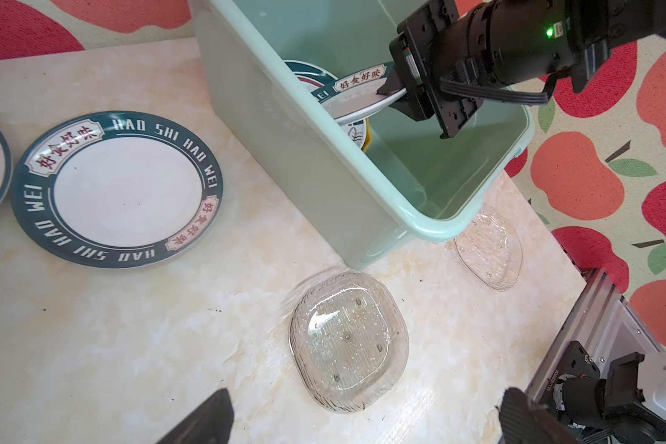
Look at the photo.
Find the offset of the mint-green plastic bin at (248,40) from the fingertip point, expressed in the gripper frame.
It's 8.9 centimetres to the left, 12.3 centimetres up and 19.8 centimetres forward.
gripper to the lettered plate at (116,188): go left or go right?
For the lettered plate at (116,188), it's left.
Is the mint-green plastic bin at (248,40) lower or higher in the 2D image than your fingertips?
The mint-green plastic bin at (248,40) is higher in the 2D image.
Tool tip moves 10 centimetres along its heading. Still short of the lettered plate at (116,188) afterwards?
Yes
